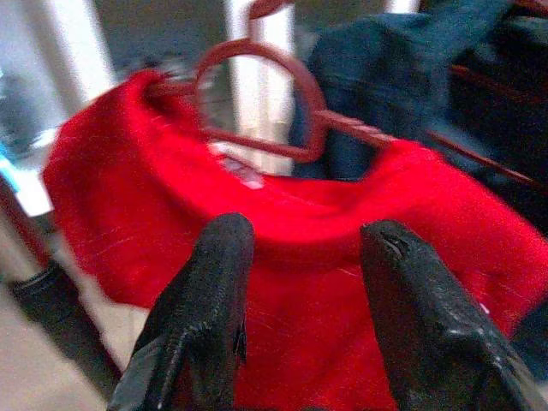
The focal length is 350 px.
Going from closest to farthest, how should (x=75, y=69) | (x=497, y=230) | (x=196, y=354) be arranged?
(x=196, y=354) → (x=497, y=230) → (x=75, y=69)

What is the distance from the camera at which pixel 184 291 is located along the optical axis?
0.065 metres

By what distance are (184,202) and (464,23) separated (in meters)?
0.239

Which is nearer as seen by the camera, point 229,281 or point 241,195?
point 229,281

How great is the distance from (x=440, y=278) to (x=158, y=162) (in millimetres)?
180

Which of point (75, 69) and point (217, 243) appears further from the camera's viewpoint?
point (75, 69)

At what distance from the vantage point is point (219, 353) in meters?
0.061

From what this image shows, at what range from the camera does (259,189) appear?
216 millimetres

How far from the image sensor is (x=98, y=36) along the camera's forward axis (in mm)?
656

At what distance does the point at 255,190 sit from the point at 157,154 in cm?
6.4

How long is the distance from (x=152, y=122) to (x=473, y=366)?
214 mm

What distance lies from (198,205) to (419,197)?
11.9 centimetres

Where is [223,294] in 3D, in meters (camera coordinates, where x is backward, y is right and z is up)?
(-0.065, -0.010, -0.016)

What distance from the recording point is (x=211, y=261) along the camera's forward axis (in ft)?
0.235

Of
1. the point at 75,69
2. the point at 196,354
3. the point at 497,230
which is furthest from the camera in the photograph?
the point at 75,69

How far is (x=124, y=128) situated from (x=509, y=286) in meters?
0.239

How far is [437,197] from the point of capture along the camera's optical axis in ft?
0.547

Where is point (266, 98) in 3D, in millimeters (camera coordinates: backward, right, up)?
(-844, -25, 259)

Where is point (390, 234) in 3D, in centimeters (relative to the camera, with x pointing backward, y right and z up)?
(-8.4, 2.7, -0.7)

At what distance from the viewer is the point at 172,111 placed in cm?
23.2

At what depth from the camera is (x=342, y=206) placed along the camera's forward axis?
7.38 inches

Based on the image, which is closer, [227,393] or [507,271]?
[227,393]

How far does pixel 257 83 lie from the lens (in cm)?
81.1
